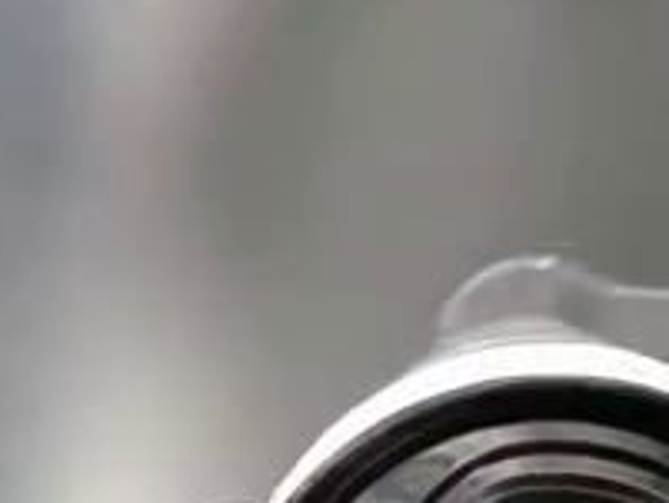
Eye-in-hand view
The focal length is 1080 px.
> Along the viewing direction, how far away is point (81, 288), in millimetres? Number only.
439
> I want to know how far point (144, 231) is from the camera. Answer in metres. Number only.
0.447
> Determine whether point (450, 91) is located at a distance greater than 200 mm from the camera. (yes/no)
Yes
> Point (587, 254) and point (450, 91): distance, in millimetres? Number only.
91
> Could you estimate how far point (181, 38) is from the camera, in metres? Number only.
0.477
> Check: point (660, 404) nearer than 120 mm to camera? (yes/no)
Yes
